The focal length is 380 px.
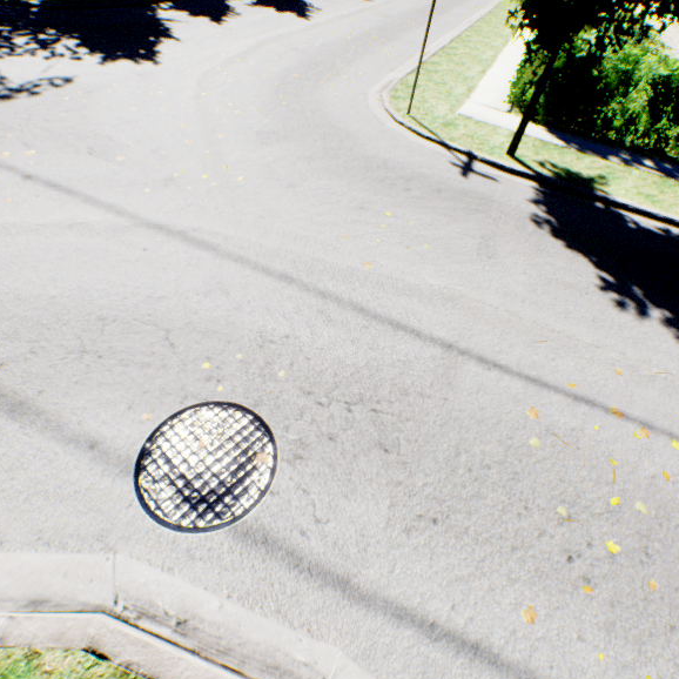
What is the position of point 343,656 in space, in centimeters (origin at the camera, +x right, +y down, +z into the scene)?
(3, 214, 250)

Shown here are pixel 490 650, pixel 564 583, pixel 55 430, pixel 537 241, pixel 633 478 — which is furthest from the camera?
pixel 537 241

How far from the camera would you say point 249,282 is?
15.4ft

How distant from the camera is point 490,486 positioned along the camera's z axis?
335 centimetres

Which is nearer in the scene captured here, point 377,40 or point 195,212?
point 195,212

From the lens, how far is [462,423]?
375cm

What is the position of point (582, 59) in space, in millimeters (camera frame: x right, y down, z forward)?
(5546, -6383, 8548)

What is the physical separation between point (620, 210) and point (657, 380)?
451 cm

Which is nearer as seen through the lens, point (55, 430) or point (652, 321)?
point (55, 430)

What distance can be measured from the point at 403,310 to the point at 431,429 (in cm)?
163

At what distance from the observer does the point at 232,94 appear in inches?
336

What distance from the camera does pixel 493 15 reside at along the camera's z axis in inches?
779

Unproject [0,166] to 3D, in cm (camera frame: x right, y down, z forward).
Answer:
(-494, -252, 569)

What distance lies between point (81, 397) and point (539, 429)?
4434 mm

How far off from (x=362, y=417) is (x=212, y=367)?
1.60m

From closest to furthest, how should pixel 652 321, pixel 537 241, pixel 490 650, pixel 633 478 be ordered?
pixel 490 650 → pixel 633 478 → pixel 652 321 → pixel 537 241

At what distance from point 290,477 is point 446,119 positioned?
9187mm

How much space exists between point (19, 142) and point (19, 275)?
3.37 m

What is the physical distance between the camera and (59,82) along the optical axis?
25.6ft

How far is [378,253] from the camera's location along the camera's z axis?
5418 mm

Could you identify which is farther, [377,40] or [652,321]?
[377,40]

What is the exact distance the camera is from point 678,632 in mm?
2756

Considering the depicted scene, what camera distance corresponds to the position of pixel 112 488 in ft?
9.84
